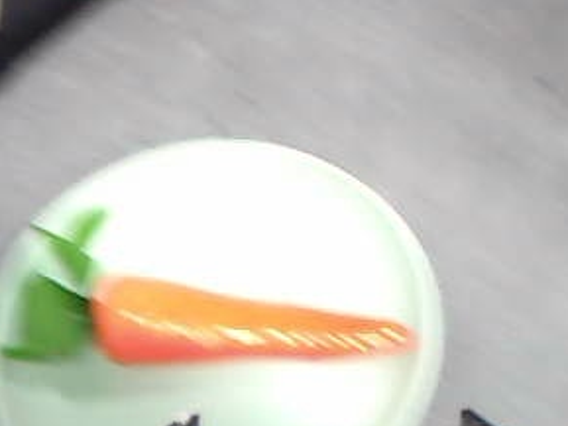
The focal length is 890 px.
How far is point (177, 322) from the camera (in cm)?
40.4
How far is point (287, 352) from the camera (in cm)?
41.2
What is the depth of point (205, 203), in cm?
45.7
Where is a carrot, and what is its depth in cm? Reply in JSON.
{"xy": [148, 320], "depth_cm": 40.2}
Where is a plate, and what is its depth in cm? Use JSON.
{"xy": [230, 216], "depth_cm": 45.4}
